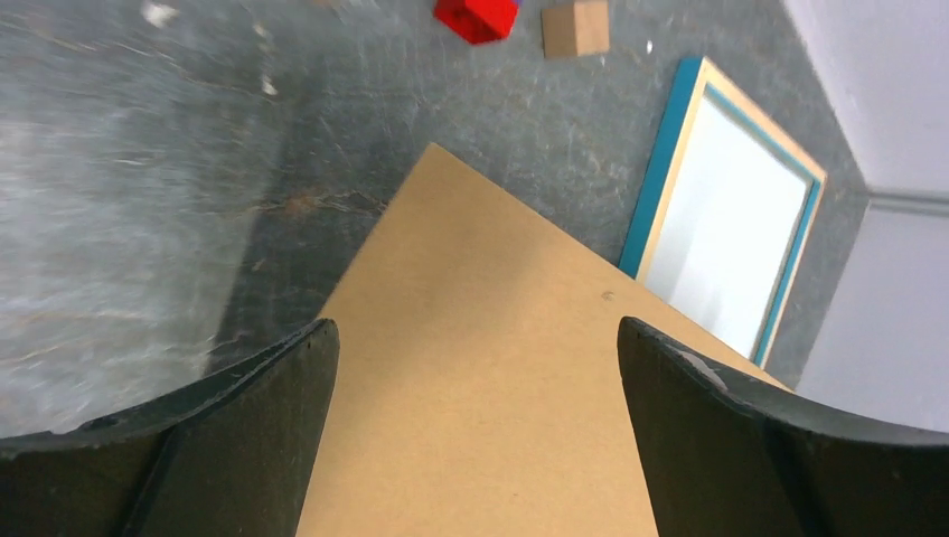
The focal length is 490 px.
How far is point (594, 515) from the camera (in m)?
0.250
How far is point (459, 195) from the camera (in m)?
0.192
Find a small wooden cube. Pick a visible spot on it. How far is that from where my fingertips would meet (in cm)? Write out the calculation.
Where the fingertips would meet: pixel (476, 330), depth ≈ 14.9 cm
Small wooden cube: pixel (588, 36), depth ≈ 29.4 cm
Forward = object depth - fingertip depth = 29.4 - 14.9 = 14.5 cm
Right of the fingertips ≈ 6.6 cm
Down from the fingertips ≈ -16.1 cm
Total distance = √(forward² + right² + down²) = √(14.5² + 6.6² + (-16.1)²) = 22.6 cm
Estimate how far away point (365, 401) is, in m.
0.216
